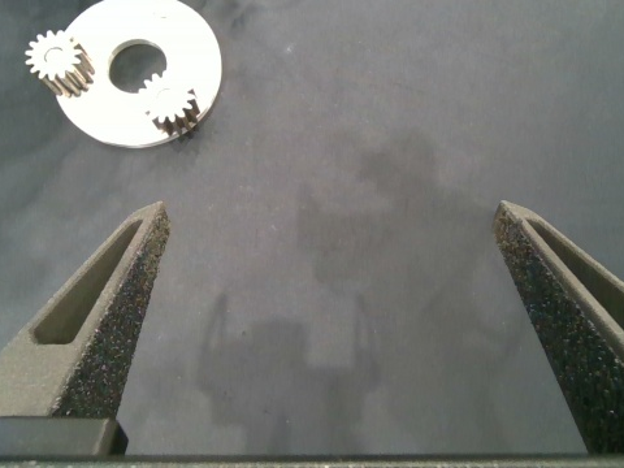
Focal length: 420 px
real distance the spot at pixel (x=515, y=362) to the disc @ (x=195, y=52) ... 0.355 metres.
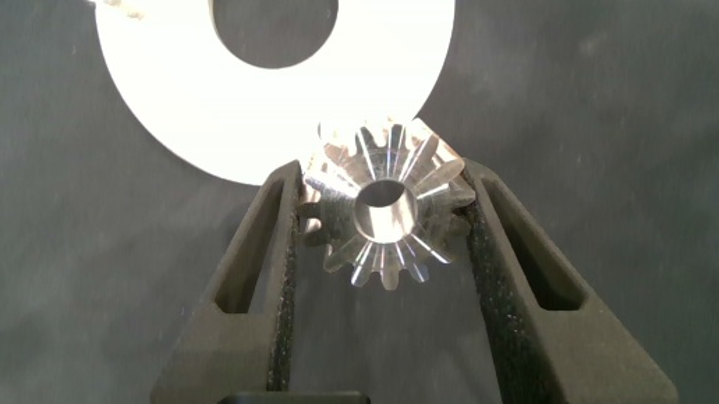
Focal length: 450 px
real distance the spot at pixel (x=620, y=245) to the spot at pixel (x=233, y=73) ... 0.178 metres.
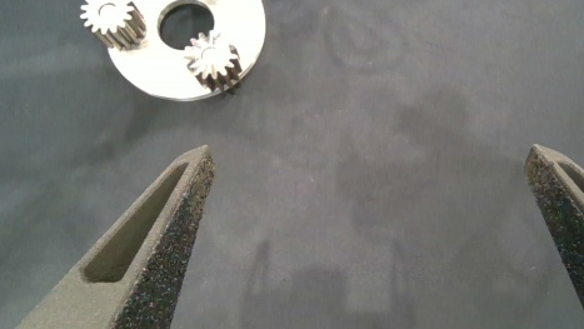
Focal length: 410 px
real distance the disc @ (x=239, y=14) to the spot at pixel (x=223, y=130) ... 0.106 metres.
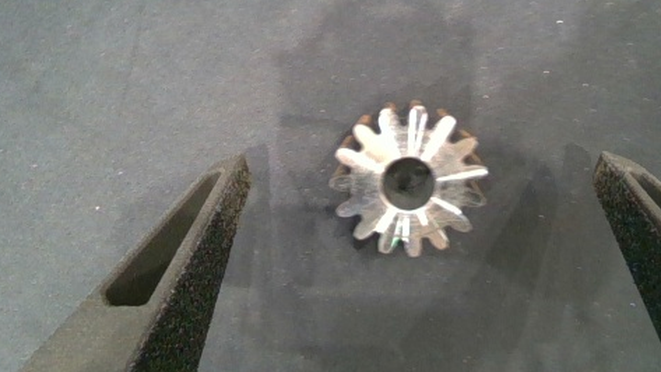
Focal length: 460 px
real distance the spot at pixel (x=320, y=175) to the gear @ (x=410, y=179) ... 0.037 metres.
